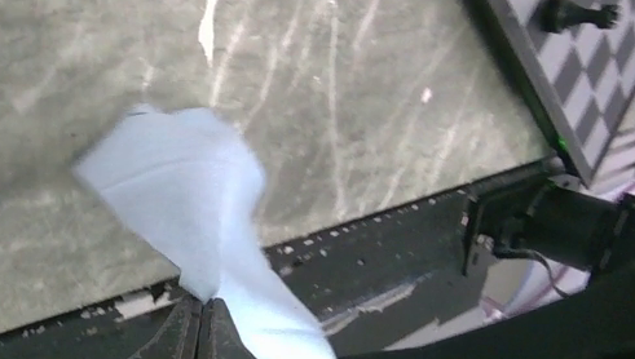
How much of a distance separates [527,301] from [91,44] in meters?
0.537

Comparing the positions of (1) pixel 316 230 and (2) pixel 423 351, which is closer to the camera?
(2) pixel 423 351

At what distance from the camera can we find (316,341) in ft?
0.622

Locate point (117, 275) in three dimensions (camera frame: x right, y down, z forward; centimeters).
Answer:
(-9.2, 4.4, 24.4)

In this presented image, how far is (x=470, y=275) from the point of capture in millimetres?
495

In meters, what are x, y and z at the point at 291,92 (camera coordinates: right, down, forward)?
(-0.014, -0.044, 0.293)

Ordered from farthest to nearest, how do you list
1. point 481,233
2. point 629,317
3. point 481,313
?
point 481,313 > point 481,233 > point 629,317

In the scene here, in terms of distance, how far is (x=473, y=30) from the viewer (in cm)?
40.0

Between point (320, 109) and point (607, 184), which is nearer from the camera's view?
point (320, 109)

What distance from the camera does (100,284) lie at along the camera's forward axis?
0.238 metres

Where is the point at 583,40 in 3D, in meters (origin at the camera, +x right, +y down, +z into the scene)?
(0.197, -0.103, 0.467)

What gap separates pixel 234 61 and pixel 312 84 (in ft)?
0.178

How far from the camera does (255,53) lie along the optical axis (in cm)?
26.9

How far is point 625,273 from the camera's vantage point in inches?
5.82

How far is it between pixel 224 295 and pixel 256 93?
0.481 feet

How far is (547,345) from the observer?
0.529 feet

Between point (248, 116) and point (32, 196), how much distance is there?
11.1 centimetres

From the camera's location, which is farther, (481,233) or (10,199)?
(481,233)

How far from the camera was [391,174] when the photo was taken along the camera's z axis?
0.378 m

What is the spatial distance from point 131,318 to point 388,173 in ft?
0.637

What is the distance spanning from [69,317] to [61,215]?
49 millimetres

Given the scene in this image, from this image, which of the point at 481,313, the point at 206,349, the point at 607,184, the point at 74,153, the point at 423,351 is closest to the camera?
the point at 206,349

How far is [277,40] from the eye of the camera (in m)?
0.277
